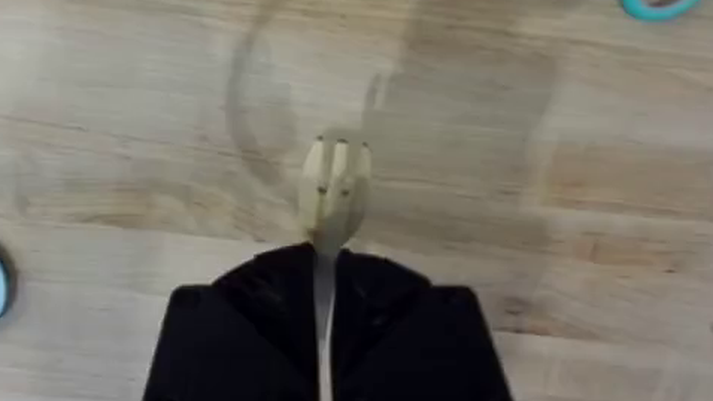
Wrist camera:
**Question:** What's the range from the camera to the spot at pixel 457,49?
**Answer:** 329 mm

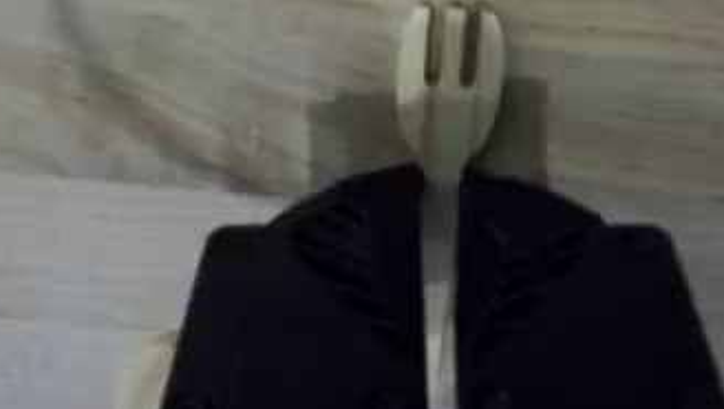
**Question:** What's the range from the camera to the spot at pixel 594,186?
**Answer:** 206 mm

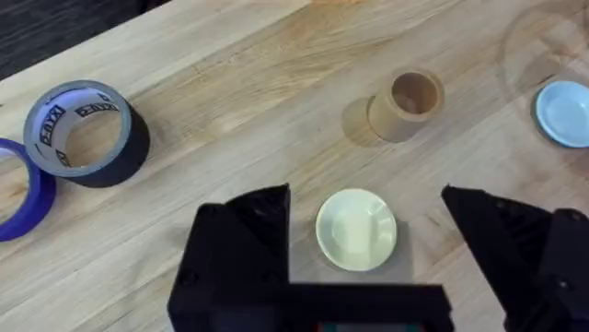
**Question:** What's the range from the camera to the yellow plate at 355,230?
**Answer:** 333 mm

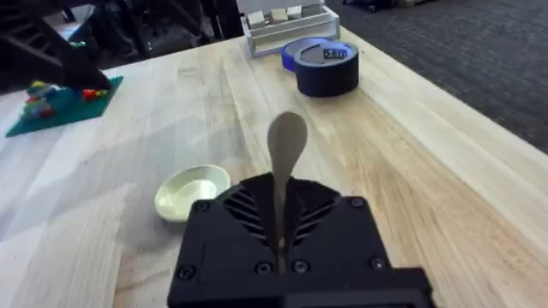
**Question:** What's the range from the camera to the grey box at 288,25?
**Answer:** 617 mm

